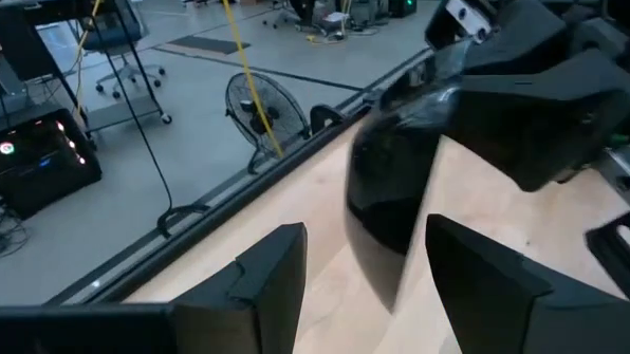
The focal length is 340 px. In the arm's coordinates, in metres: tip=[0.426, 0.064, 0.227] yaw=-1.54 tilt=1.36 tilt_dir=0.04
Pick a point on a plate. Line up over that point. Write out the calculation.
Plate: pixel (392, 189)
Spot straight below the gripper: below the image
Gap right in the image ≈ 0.010 m
Gap up in the image ≈ 0.006 m
Image right, in the arm's axes = (cos(yaw), sin(yaw)) = (cos(-1.54), sin(-1.54)) = (0.031, -1.000)
Image up, in the arm's axes = (-sin(yaw), cos(yaw)) = (1.000, 0.031)
Move = gap right × image right + gap up × image up = 0.010 × (0.031, -1.000) + 0.006 × (1.000, 0.031) = (0.006, -0.010) m
New position = tip + move = (0.426, 0.064) + (0.006, -0.010) = (0.432, 0.054) m
Length of the move = √(0.006² + (-0.010)²) = 0.012 m
Already lined up (within 0.02 m)? 0.012 < 0.02, so yes
